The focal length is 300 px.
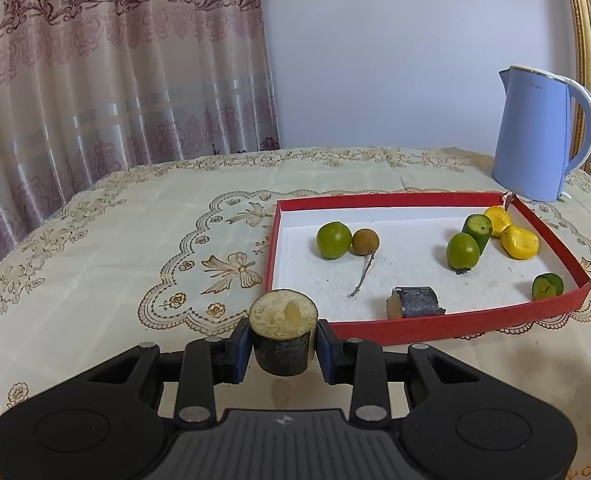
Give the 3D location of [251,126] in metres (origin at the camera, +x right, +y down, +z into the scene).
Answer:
(-0.188, -0.495, 1.232)

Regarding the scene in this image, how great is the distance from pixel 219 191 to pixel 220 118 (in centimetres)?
78.0

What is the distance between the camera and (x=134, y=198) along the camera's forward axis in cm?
49.2

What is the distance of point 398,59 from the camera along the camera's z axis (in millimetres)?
1006

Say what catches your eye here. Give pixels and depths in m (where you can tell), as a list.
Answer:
- cream embroidered cloth [126,247]: 0.351 m
- stem [364,274]: 0.269 m
- patterned curtain [105,74]: 0.646 m
- red tray [427,328]: 0.188 m
- blue electric kettle [534,134]
- green slice [546,286]

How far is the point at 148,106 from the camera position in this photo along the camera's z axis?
842mm

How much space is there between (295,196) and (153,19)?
0.821 m

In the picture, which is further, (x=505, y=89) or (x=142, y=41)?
(x=142, y=41)

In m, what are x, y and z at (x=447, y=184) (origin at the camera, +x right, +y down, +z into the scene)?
(0.251, -0.094, 0.447)

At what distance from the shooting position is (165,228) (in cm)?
38.7

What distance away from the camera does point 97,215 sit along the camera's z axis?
17.82 inches

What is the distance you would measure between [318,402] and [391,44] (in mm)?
1260

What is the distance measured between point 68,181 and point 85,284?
1.896 feet

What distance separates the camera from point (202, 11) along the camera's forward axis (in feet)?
2.860

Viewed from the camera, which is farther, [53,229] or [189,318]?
[53,229]

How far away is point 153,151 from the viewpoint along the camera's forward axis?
919mm

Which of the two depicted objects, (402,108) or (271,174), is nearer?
(271,174)

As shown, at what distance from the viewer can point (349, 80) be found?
1118 millimetres
